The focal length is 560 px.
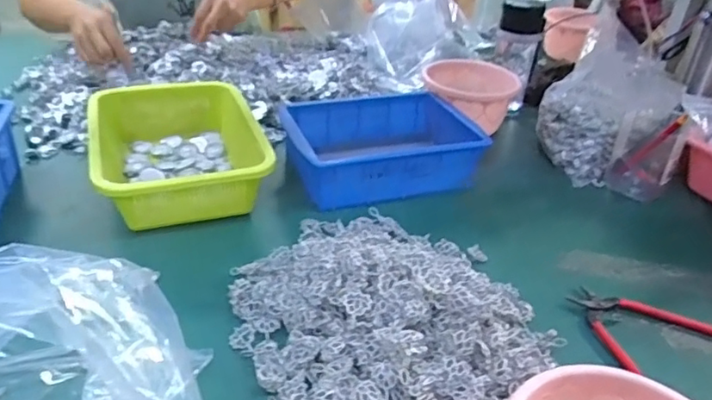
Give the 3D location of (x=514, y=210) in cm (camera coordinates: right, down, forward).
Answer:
(20.0, 1.4, 71.4)

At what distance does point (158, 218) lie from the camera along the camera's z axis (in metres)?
0.620

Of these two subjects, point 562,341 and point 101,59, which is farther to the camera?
point 101,59

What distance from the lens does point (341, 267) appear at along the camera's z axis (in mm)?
500

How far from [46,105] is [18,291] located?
0.554 meters

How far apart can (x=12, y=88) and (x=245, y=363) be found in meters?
0.707

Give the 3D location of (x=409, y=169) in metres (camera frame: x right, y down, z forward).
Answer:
(0.066, -0.037, 0.695)

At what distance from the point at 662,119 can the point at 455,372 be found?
511mm

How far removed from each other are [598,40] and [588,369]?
50.9 cm

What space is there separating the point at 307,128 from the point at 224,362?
0.399m

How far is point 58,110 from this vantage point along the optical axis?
31.91 inches

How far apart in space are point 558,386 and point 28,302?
350 millimetres

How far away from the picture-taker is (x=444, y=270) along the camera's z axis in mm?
500

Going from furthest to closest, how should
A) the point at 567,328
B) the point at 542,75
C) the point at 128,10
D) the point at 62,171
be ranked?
the point at 128,10 > the point at 542,75 > the point at 62,171 > the point at 567,328

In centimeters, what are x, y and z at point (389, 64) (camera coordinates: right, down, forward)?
(6.1, -24.7, 103.0)

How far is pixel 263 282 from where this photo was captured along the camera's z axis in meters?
0.542

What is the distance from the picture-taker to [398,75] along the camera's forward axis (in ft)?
3.396

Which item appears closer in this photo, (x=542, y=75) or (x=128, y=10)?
(x=542, y=75)

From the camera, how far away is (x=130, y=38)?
3.045 ft

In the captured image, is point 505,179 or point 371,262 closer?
point 371,262

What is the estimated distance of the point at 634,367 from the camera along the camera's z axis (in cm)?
49.6

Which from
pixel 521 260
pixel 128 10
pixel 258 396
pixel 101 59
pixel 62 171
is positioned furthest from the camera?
pixel 128 10

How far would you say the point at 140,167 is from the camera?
0.716m
